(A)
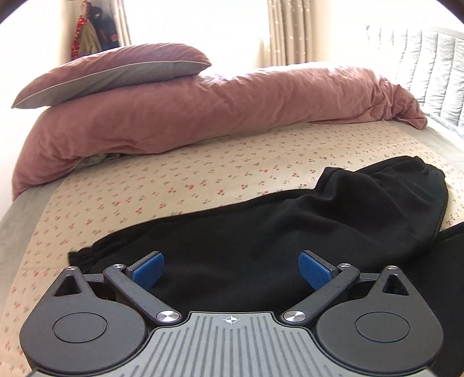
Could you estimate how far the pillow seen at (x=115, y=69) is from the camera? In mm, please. 451 mm
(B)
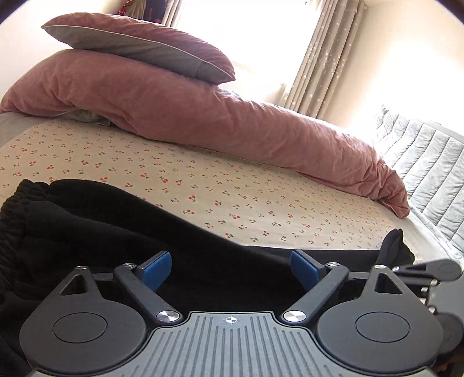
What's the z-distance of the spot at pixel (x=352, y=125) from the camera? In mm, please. 1913 mm
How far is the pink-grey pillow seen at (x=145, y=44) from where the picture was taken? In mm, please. 441 mm
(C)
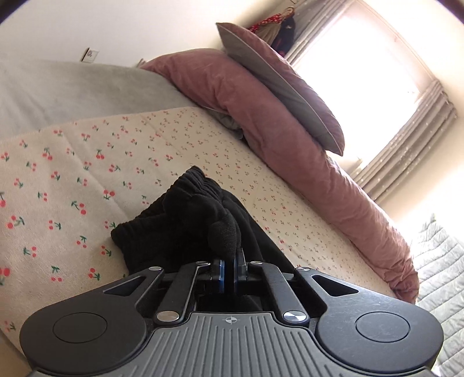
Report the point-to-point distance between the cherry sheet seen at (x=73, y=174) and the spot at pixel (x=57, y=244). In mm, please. 89 mm
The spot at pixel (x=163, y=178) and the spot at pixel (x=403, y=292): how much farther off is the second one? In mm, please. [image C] 518 mm
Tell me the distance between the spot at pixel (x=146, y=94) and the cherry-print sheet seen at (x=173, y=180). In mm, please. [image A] 253 mm
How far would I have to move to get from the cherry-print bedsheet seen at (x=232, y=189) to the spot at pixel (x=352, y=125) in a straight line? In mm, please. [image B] 2093 mm
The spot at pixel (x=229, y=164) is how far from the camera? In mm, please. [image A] 452 mm
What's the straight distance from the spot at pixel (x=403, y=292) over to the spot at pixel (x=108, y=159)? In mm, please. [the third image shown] 1345 mm
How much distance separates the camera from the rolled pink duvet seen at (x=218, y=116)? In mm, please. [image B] 492 mm
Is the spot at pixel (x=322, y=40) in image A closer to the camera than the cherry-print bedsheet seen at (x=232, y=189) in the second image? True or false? false
